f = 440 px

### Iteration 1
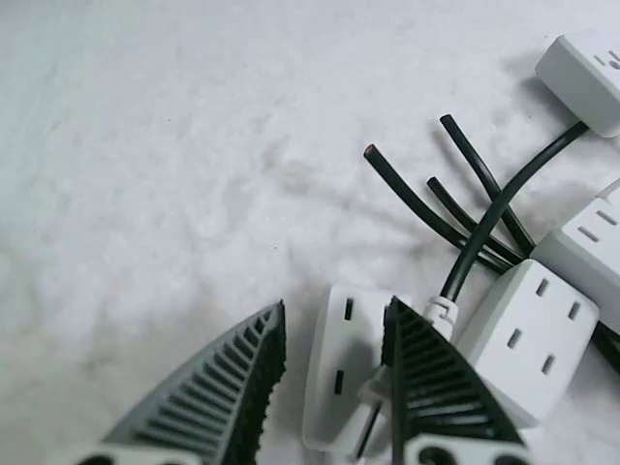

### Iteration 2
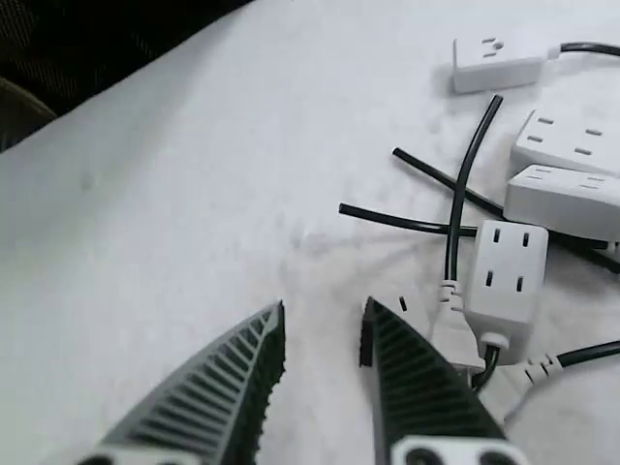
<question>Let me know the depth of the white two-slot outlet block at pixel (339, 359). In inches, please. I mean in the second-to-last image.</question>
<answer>5.1</answer>
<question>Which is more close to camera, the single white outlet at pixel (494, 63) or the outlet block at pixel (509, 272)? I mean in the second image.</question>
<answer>outlet block</answer>
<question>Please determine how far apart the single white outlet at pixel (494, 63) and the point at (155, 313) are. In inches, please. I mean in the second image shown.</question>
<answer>8.8</answer>
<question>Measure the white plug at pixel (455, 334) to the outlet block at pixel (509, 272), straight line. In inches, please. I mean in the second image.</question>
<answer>1.3</answer>
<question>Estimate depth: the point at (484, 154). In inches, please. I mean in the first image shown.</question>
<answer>6.5</answer>
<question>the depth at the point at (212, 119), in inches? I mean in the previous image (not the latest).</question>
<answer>6.6</answer>
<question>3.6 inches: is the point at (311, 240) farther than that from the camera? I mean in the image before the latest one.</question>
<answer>yes</answer>
